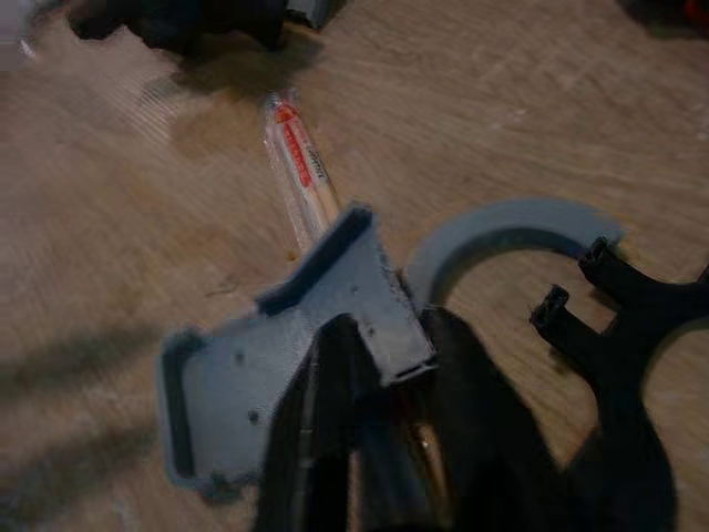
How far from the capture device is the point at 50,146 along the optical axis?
0.274 m

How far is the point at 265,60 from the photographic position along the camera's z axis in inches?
10.06

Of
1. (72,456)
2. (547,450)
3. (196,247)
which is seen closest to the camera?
(547,450)

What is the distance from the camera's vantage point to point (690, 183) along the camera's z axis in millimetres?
135

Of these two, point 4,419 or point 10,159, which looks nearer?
point 4,419

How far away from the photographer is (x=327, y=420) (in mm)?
72

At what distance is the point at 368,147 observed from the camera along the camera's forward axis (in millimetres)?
187

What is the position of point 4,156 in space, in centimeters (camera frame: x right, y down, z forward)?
(-22.4, -6.6, 28.5)

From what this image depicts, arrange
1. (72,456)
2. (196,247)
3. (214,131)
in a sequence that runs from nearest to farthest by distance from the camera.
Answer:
(72,456) → (196,247) → (214,131)

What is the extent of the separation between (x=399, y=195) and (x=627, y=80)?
0.319 ft

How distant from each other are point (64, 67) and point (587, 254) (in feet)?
1.274

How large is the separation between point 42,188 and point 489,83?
0.238 m

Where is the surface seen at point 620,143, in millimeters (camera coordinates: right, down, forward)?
(90, -40, 152)

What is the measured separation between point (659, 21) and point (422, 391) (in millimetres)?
185

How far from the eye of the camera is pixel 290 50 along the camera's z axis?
0.253 m

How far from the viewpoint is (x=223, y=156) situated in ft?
0.698

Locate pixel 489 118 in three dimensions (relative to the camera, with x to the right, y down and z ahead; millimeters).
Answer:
(53, -56, 178)

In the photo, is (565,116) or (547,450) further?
(565,116)

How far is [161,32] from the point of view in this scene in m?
0.225

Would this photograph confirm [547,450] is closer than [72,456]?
Yes

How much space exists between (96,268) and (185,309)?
0.057 metres

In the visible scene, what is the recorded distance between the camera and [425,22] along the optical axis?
23.3 centimetres

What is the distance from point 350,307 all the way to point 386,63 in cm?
15.1
